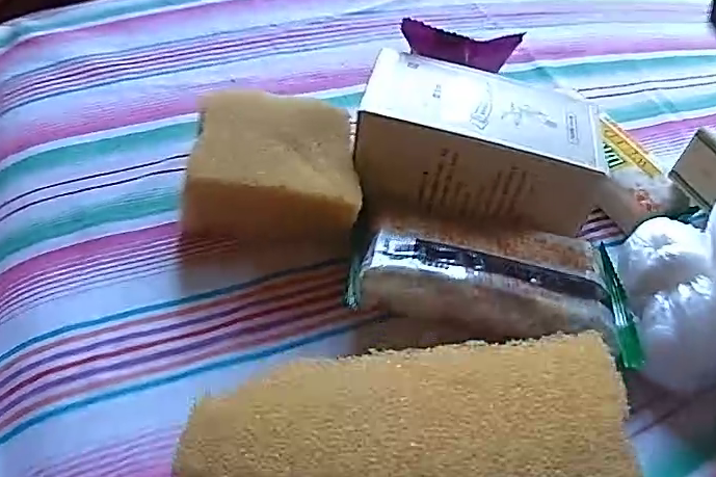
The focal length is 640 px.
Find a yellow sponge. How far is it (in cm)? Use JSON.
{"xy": [272, 173], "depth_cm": 21.9}
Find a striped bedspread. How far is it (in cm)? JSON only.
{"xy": [1, 173], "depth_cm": 24.5}
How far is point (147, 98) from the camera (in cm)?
28.6
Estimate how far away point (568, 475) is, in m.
0.089
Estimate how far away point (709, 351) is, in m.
0.206
